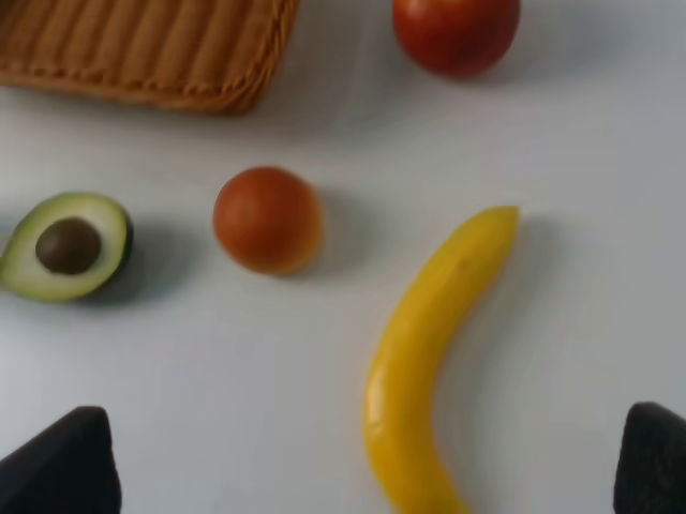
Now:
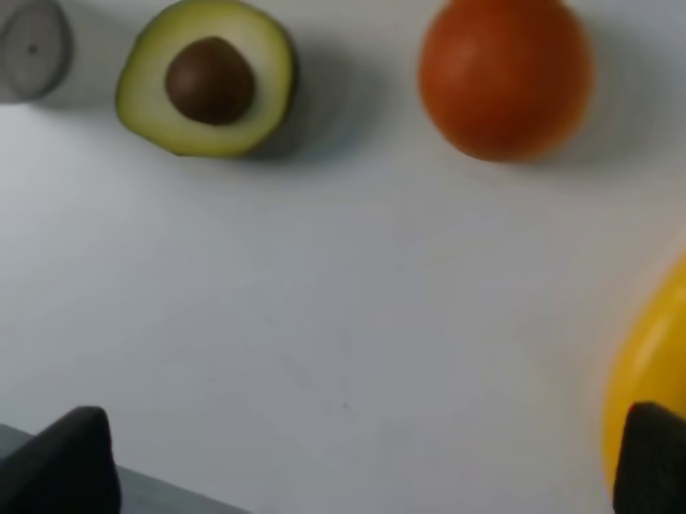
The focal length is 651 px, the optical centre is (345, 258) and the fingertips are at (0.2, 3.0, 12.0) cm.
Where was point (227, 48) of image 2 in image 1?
[81, 221]
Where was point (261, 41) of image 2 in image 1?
[105, 215]
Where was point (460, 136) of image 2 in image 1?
[243, 257]
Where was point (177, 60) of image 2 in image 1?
[44, 232]
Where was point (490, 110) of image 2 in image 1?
[255, 234]
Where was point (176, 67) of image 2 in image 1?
[43, 236]
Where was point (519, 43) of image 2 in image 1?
[267, 192]
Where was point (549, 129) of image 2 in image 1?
[296, 244]
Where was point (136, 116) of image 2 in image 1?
[14, 278]
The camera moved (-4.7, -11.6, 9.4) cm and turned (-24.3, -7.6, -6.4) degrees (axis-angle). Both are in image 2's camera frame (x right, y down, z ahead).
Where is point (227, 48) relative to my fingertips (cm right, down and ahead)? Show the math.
In image 1: (81, 221)
Lens distortion: small
With the camera's turn undone = (81, 221) rotated by (24.3, 7.6, 6.4) degrees = (173, -101)
Disparity in y = -101 - 48 = -149 px
Pixels from centre = -101 - 258 = -359 px
Depth = (focal length * move down - pixels from centre * move ahead) / disparity = (651 * (-11.6) - (-359) * 9.4) / (-149) = (-7551.6 - (-3374.6)) / (-149) = -4177 / (-149) = 28.0 cm
Right of the camera = (x - centre x) * depth / focal length = (227 - 345) * 28.0 / 651 = -5.1 cm
Down from the camera = (y - centre y) * depth / focal length = (48 - 258) * 28.0 / 651 = -9.0 cm
From the fingertips = (right, down, depth) - fingertips = (-5.1, -9.0, 28.0) - (0.2, 3.0, 12.0) = (-5.3, -12.0, 16.0) cm
Is that point where the fingertips would close? no
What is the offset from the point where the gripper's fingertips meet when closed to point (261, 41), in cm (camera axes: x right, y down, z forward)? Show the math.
In image 1: (105, 215)
Lens distortion: small
With the camera's turn undone = (105, 215) rotated by (24.3, 7.6, 6.4) degrees = (198, -107)
Disparity in y = -107 - 41 = -148 px
Pixels from centre = -107 - 258 = -365 px
Depth = (focal length * move down - pixels from centre * move ahead) / disparity = (651 * (-11.6) - (-365) * 9.4) / (-148) = (-7551.6 - (-3431)) / (-148) = -4120.6 / (-148) = 27.8 cm
Right of the camera = (x - centre x) * depth / focal length = (261 - 345) * 27.8 / 651 = -3.6 cm
Down from the camera = (y - centre y) * depth / focal length = (41 - 258) * 27.8 / 651 = -9.3 cm
From the fingertips = (right, down, depth) - fingertips = (-3.6, -9.3, 27.8) - (0.2, 3.0, 12.0) = (-3.8, -12.3, 15.8) cm
Is that point where the fingertips would close? no
